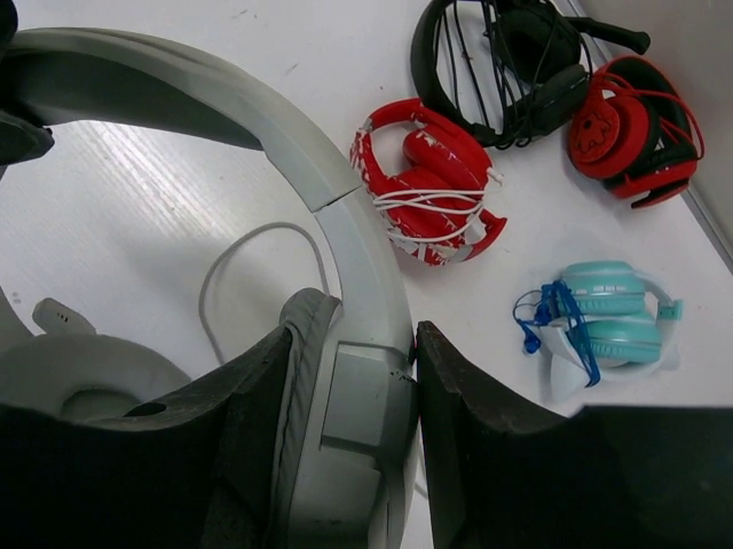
### How deep is the headphones at pixel (431, 206) relative to the fingertips, in the gripper's pointing direction?
189 mm

### With respect to the gripper, is the headphones at pixel (431, 206) located on the left or on the right?
Right

